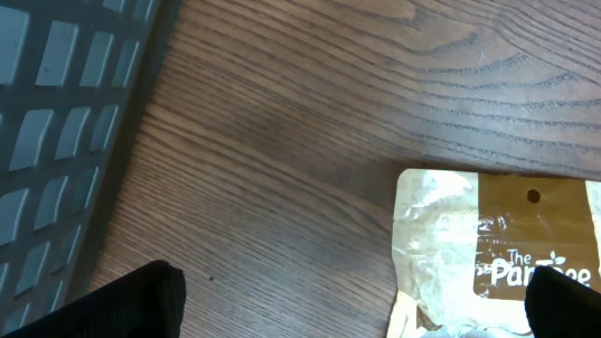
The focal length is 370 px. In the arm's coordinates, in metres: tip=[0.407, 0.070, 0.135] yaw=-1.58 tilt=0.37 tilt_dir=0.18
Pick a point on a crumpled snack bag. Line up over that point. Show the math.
Crumpled snack bag: pixel (517, 254)
Going straight down, the gripper lands at: (364, 186)
Error right in the picture ≈ 0.082 m
Error up in the picture ≈ -0.026 m
Picture right, in the arm's axes = (cos(yaw), sin(yaw)) = (cos(-1.58), sin(-1.58)) = (-0.009, -1.000)
Picture up, in the arm's axes = (-sin(yaw), cos(yaw)) = (1.000, -0.009)
Move = error right × picture right + error up × picture up = 0.082 × (-0.009, -1.000) + (-0.026) × (1.000, -0.009) = (-0.027, -0.082) m
Target = tip + move = (0.407, 0.070) + (-0.027, -0.082) = (0.380, -0.012) m
Length of the move = √((-0.027)² + (-0.082)²) = 0.086 m
Already lined up (within 0.02 m)? 0.086 ≥ 0.02, so no
